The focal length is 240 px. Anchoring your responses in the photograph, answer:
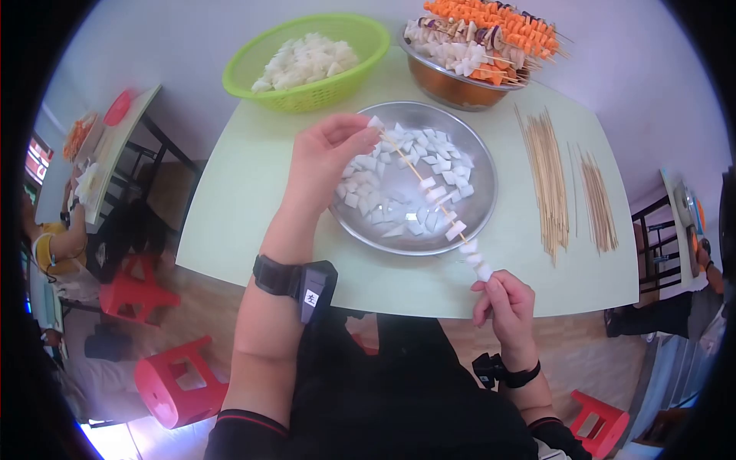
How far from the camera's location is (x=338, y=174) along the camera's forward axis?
236mm

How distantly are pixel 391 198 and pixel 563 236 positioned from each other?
0.310 metres

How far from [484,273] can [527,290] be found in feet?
0.205

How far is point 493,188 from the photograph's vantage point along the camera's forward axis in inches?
11.77

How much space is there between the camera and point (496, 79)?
269 mm

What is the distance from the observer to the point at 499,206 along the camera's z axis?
34.4cm

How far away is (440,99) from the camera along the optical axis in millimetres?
379

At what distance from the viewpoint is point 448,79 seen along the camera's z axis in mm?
331

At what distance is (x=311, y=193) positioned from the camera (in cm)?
22.1

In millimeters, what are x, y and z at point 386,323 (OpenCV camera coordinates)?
(15, 232, 525)

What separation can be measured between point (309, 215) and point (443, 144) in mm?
246

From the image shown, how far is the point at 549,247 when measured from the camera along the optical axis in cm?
31.7

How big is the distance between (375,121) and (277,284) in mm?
205

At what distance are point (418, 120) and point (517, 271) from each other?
285mm

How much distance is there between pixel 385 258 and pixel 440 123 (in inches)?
9.21

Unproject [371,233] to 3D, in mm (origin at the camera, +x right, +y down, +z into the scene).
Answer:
(-12, 10, 312)

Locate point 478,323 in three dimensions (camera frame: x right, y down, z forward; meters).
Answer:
(0.120, 0.120, 0.253)

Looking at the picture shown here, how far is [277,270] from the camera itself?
8.81 inches
